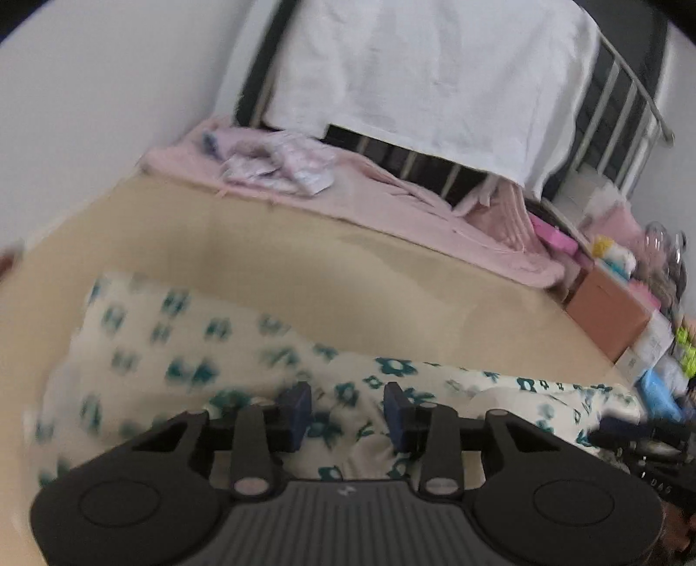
1. The point at x=514, y=308 — depth in mm? Reply in plain English.
Roughly 495 millimeters.
2. Say how far the point at x=244, y=259 is from the point at x=594, y=226. (Unit: mm) Reply in plain English.
Somewhere around 884 millimeters.
3. Distance between the point at x=515, y=543 and the point at x=514, y=308 please
(Unit: mm) Reply in plain English.
515 millimeters or so.
4. Let me check the distance from the point at x=179, y=190 to the point at x=202, y=92. (Unit: mm) Reply in plain English.
I get 328 millimeters.
5. Answer this for the image: the point at x=179, y=190 closer to the camera than the point at x=594, y=226?
Yes
6. Identify the one closer to the camera: the point at x=244, y=259 or the point at x=202, y=92. Reply in plain English.
The point at x=244, y=259 sits closer.
7. Give me the range from the camera to the point at x=433, y=324. (Unit: mm) Reply in plain English.
Somewhere near 345 millimeters.
